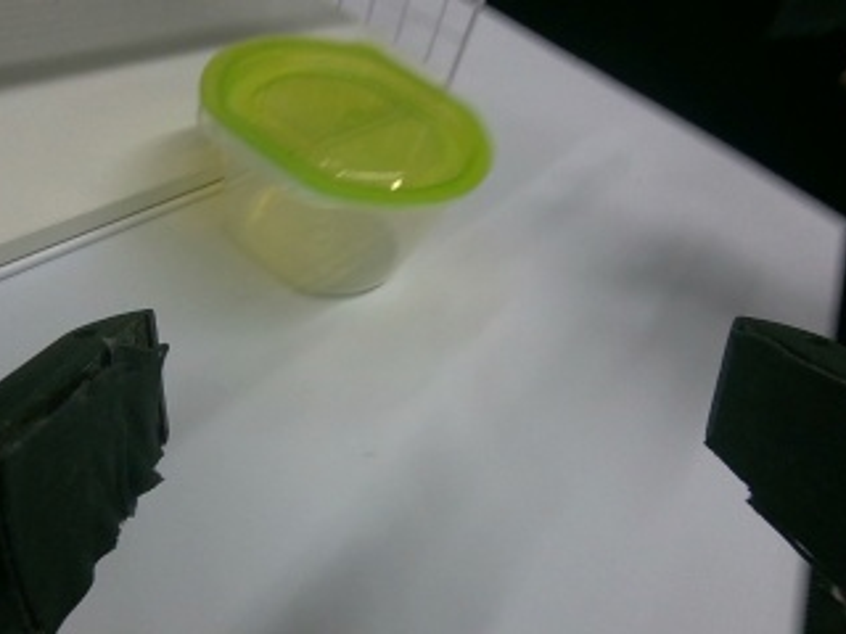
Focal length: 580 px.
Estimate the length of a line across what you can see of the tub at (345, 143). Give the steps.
Real span ~ 10.1 cm
Edge pixels: (233, 236), (400, 64)
Span in pixels = sqrt((400 - 233)**2 + (236 - 64)**2) = 240 px
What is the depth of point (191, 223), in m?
0.23
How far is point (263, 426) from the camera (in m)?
0.18
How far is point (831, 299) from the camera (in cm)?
35.6
